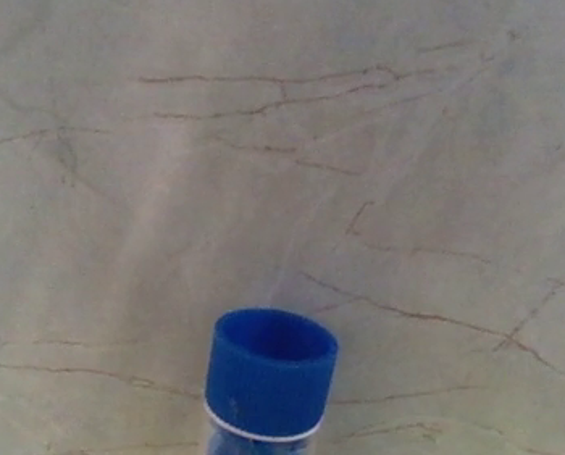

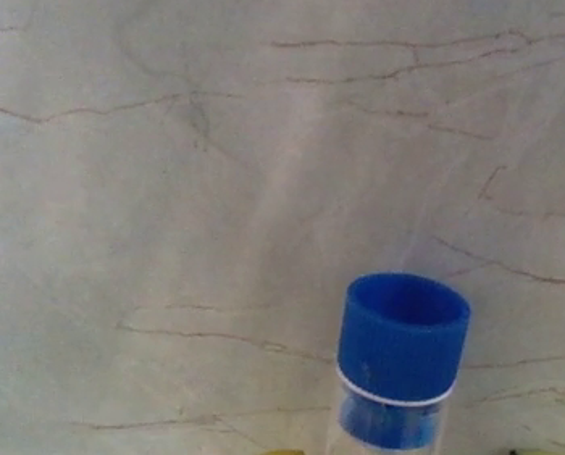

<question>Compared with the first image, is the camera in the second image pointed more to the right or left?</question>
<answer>Left</answer>
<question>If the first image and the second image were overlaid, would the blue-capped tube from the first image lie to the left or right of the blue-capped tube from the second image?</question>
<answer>Left</answer>
